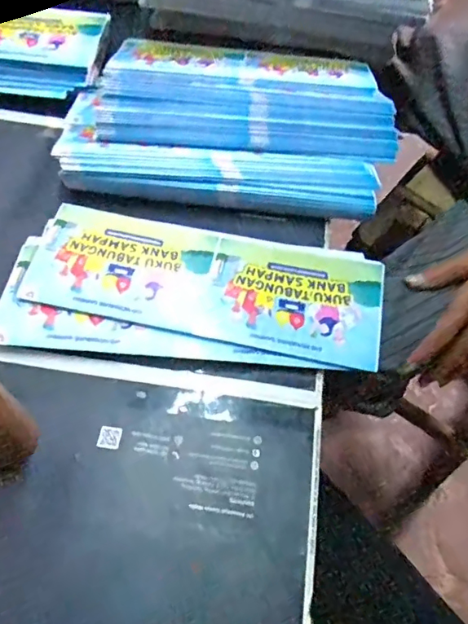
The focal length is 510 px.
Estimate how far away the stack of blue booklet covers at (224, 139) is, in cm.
54.4
